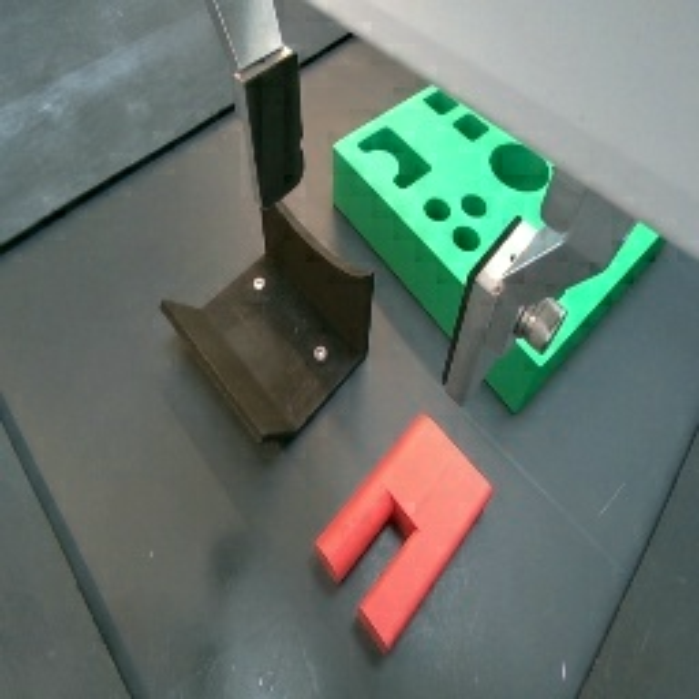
Query: Could you estimate how much farther the spot at pixel (430, 189) is from the camera than point (331, 520)? [cm] A rough figure will do.
Result: 9cm
Query: distance from camera to point (547, 244)? [cm] A rough figure will do.
Result: 10cm
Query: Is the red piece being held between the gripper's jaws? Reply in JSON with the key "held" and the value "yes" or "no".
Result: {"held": "no"}
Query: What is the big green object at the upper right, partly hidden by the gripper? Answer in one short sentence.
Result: It is a thick block with several differently shaped holes cut into its top.
Query: Point (364, 369) or point (604, 618): which one is farther away from the camera?
Result: Point (364, 369)
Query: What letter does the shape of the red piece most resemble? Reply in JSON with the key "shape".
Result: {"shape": "U"}
Query: Camera-to-dark scooped fixture at pixel (277, 337) range? [cm] A rough figure will do.
Result: 34cm
